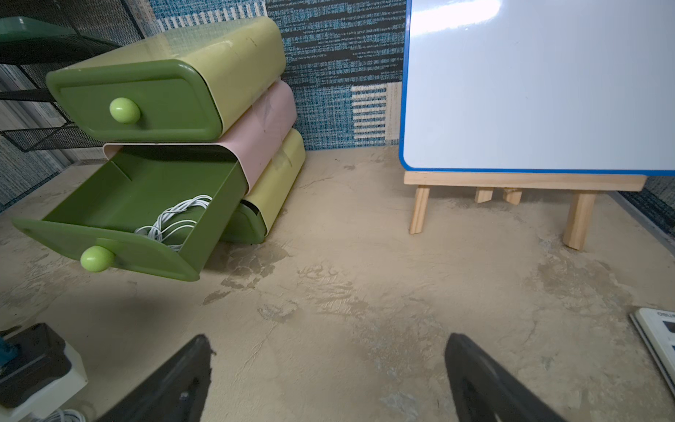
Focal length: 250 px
Seen from the camera, the surface at (491, 131) lies at a depth of 28cm.
Seen from the camera, the green drawer located at (134, 183) lies at a depth of 35cm.
For the surface at (332, 56) versus the surface at (513, 73), closer to the camera is the surface at (513, 73).
